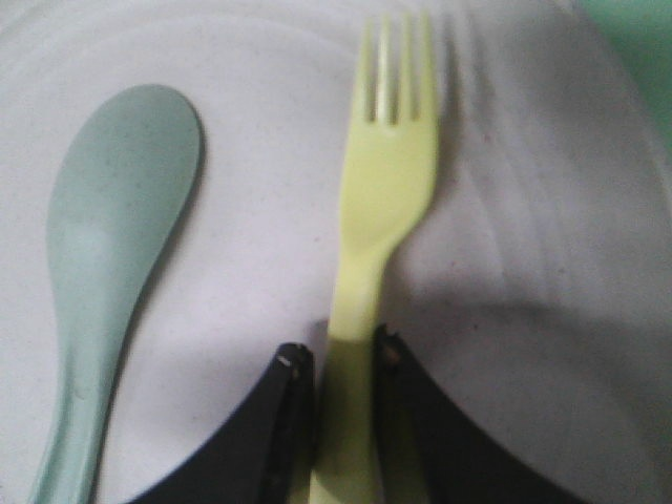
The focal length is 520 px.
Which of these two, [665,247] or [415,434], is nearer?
[415,434]

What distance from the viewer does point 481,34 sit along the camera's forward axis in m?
0.129

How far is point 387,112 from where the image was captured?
0.403ft

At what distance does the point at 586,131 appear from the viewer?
0.410 feet

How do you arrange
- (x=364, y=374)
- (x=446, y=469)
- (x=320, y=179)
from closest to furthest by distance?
(x=446, y=469) → (x=364, y=374) → (x=320, y=179)

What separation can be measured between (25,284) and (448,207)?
0.397ft

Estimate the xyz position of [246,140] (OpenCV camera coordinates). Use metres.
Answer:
(-0.023, -0.027, 0.140)

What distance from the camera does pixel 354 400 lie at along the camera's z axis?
112mm

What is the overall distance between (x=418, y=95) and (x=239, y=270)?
0.211ft

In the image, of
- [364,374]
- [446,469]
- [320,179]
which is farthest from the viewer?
[320,179]

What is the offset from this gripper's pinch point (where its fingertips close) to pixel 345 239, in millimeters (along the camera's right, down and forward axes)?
(0, -32, 3)

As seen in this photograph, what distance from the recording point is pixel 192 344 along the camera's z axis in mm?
141

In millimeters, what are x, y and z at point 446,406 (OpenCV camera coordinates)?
(18, 27, 84)

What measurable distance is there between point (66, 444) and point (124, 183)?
74 millimetres

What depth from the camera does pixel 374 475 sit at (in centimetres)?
11.3

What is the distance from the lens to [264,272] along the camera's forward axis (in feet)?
0.453

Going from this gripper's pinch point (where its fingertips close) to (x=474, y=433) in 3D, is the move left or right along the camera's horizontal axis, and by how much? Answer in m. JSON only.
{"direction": "right", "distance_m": 0.018}

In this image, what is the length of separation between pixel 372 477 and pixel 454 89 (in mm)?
93

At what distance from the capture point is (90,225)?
13.4 cm

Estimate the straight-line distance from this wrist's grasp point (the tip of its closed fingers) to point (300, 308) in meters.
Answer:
0.027

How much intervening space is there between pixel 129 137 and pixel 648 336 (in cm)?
13.3

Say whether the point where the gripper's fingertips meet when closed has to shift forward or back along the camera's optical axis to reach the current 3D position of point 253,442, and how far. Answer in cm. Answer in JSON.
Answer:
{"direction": "back", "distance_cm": 4.2}

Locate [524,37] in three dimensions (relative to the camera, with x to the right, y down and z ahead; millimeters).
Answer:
(47, -49, 127)

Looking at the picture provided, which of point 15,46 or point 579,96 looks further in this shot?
point 15,46

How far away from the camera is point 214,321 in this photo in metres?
0.140

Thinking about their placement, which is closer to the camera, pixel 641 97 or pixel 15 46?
pixel 641 97

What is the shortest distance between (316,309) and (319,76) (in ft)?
0.201
